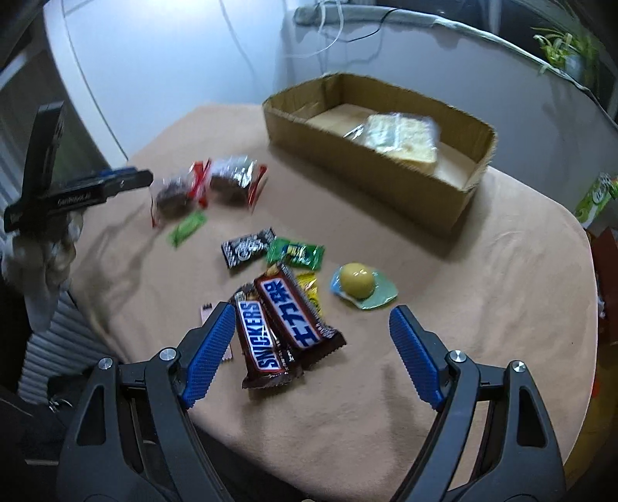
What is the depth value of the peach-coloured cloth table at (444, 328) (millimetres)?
About 158 mm from the camera.
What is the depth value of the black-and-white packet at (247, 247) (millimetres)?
About 202 mm from the camera.
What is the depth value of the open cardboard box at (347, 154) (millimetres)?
About 209 mm from the camera.
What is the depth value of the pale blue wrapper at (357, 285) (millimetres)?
About 173 mm from the camera.
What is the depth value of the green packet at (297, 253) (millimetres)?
About 202 mm from the camera.
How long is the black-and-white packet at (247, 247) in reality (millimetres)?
About 49 mm, I think.
